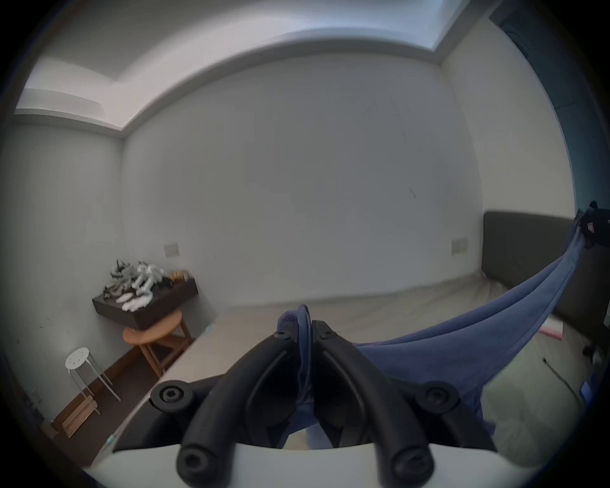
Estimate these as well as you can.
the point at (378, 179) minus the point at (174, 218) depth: -16.7 centimeters
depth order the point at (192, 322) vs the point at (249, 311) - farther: the point at (192, 322)
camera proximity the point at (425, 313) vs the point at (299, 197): the point at (425, 313)
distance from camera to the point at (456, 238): 98.1 centimeters
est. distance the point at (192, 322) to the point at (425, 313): 175.2 centimeters
